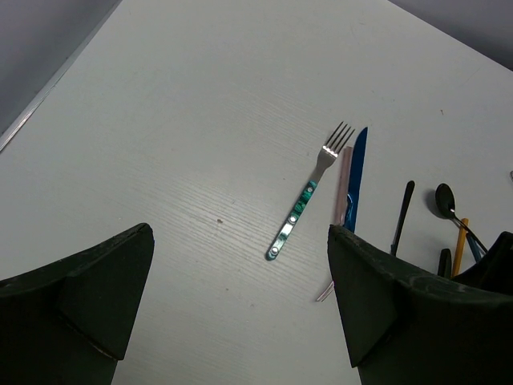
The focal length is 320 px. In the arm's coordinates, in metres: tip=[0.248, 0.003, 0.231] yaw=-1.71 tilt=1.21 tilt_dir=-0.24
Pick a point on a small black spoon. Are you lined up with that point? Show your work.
Small black spoon: at (444, 196)
Spot straight below the gripper: (196, 269)
Offset right in the image ≈ 0.334 m
Offset up in the image ≈ 0.103 m
Image right, in the arm's axes = (cos(yaw), sin(yaw)) = (cos(-1.71), sin(-1.71)) = (-0.139, -0.990)
Image up, in the arm's axes = (-sin(yaw), cos(yaw)) = (0.990, -0.139)
Move = offset right · image right + offset up · image up = 0.334 · (-0.139, -0.990) + 0.103 · (0.990, -0.139) = (0.056, -0.345) m
Goal = tip + move = (0.248, 0.003) + (0.056, -0.345) = (0.304, -0.342) m
Distance to move = √(0.056² + (-0.345)²) = 0.350 m
Lined up (within 0.02 m)? 0.350 ≥ 0.02, so no
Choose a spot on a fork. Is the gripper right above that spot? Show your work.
Fork: at (329, 154)
Spot straight below the gripper: (196, 269)
Offset right in the image ≈ 0.172 m
Offset up in the image ≈ 0.158 m
Image right, in the arm's axes = (cos(yaw), sin(yaw)) = (cos(-1.71), sin(-1.71)) = (-0.139, -0.990)
Image up, in the arm's axes = (-sin(yaw), cos(yaw)) = (0.990, -0.139)
Move = offset right · image right + offset up · image up = 0.172 · (-0.139, -0.990) + 0.158 · (0.990, -0.139) = (0.133, -0.192) m
Goal = tip + move = (0.248, 0.003) + (0.133, -0.192) = (0.381, -0.189) m
Distance to move = √(0.133² + (-0.192)²) = 0.234 m
Lined up (within 0.02 m)? 0.234 ≥ 0.02, so no
